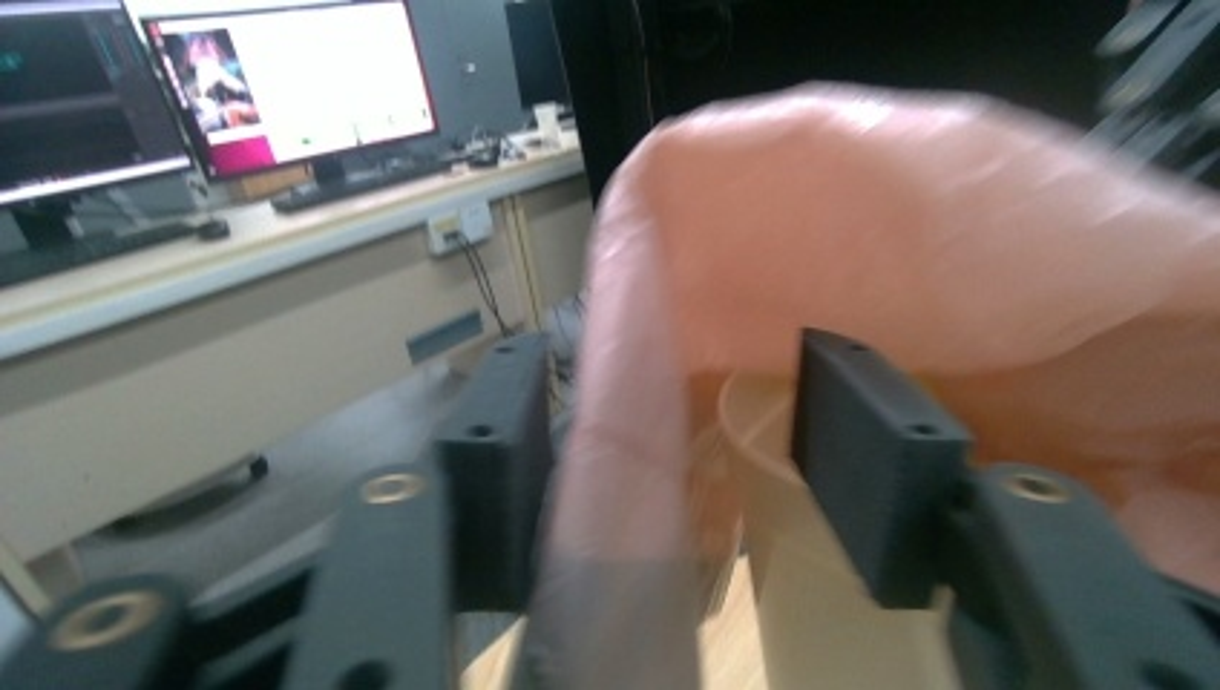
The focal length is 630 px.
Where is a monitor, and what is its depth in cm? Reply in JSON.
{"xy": [297, 81], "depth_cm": 149.5}
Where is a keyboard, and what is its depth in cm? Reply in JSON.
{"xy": [33, 265], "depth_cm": 117.9}
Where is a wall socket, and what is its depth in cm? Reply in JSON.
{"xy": [467, 222], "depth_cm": 149.3}
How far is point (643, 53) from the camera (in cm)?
133.4
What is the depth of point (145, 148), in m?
1.34
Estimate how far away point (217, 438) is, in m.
1.25
